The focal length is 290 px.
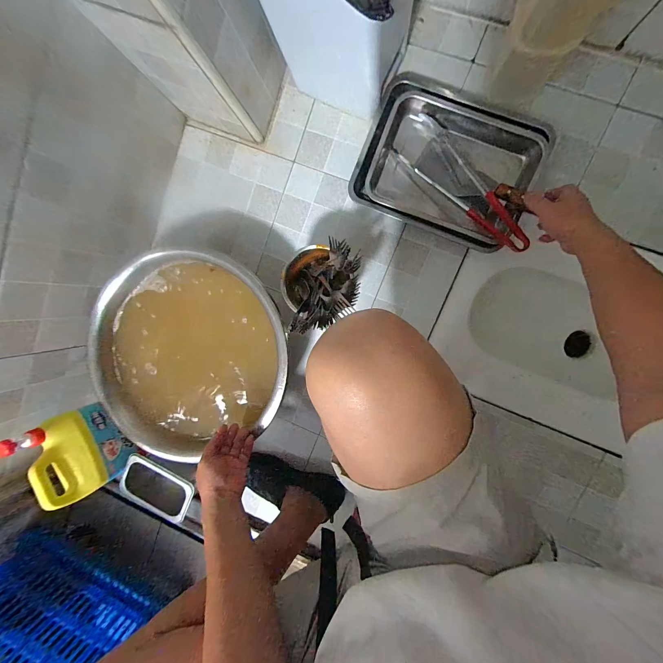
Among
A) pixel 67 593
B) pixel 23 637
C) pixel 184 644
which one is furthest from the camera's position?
pixel 67 593

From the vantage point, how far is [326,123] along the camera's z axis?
649 millimetres

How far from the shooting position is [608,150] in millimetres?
596

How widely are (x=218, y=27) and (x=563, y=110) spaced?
686mm

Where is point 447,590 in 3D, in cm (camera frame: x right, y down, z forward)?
(9.6, 21.4, 23.7)

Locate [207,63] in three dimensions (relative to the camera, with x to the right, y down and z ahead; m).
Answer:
(-0.199, -0.430, 0.459)

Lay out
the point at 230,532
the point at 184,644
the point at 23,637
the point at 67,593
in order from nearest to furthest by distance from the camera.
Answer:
the point at 184,644
the point at 230,532
the point at 23,637
the point at 67,593

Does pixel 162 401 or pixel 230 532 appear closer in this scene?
pixel 230 532

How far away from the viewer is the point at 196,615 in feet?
1.309

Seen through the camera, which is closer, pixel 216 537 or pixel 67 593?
pixel 216 537

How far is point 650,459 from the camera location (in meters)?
0.222

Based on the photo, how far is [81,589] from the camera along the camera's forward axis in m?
0.619

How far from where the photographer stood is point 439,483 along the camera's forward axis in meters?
0.240

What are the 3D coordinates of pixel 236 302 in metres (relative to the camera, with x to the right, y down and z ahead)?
(-0.219, -0.067, 0.660)

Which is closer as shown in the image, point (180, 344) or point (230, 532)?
point (230, 532)

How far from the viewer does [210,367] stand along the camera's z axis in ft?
2.326

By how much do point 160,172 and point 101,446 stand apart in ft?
2.101

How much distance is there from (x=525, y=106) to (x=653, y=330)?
54.3 cm

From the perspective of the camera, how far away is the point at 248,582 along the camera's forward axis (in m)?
0.429

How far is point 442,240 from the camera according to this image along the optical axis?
647 mm

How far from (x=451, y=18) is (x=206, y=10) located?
494 mm

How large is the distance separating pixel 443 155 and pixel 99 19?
62.0 centimetres

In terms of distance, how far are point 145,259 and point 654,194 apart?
106.5cm
